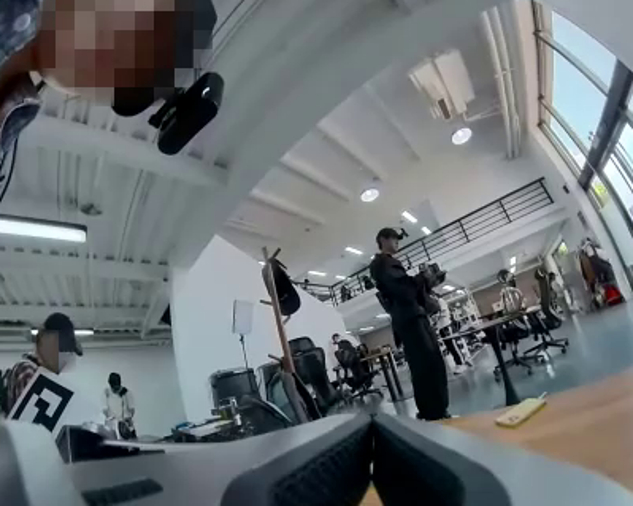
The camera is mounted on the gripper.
Question: Let me know the depth of the surface at <319, 383>.
Answer: Roughly 2.39 m.

Question: Verify: the surface at <322, 115> has smaller depth from the camera than the surface at <232, 189>. Reply YES or NO.
Answer: YES.

Question: is the surface at <156, 272> closer than 2.3 m to the camera
Reply YES or NO.
Answer: NO.

Question: What's the depth to the surface at <322, 99>?
Answer: Roughly 1.59 m.

Question: How far do you reckon the surface at <319, 383> is from the surface at <156, 272>?
Answer: Roughly 2.67 m.

Question: Work out how far the surface at <354, 364> is from the camera's viewpoint.
Answer: Roughly 3.75 m.

